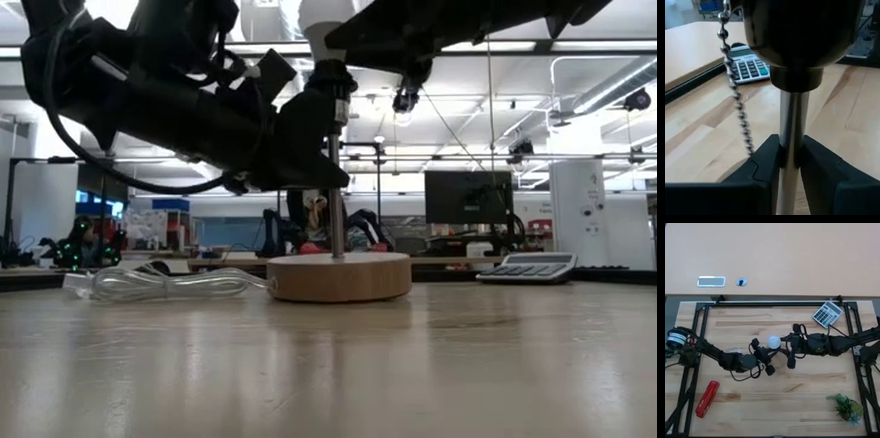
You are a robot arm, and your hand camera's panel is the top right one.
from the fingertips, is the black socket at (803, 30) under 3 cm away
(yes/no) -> no
